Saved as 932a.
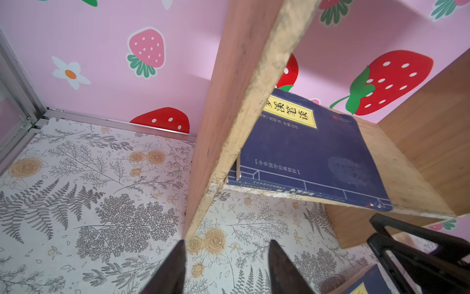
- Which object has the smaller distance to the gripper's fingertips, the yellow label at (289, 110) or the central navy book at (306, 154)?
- the central navy book
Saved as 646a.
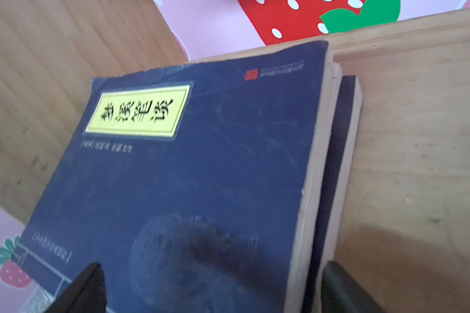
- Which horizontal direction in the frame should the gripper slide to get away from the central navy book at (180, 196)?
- right
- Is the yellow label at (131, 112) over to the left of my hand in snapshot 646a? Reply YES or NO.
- YES
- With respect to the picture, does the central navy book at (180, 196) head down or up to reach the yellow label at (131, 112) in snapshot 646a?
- up
